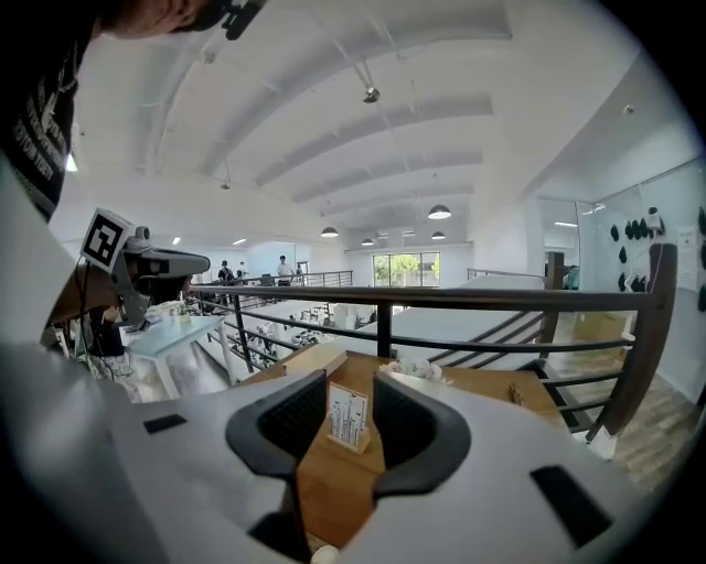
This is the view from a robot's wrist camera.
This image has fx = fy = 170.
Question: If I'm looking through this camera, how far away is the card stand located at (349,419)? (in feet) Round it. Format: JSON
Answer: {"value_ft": 1}

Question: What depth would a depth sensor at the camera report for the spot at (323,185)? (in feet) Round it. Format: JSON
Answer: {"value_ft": 14}

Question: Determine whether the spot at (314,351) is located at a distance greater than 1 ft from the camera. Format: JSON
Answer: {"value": true}

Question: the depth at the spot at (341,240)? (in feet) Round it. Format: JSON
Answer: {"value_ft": 20}

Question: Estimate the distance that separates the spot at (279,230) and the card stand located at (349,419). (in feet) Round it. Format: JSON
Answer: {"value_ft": 18}

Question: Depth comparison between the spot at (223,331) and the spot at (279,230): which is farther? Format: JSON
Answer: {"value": "spot at (279,230)"}

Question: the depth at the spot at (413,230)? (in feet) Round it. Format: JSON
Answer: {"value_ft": 19}

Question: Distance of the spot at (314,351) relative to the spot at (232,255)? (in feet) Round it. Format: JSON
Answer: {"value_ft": 20}

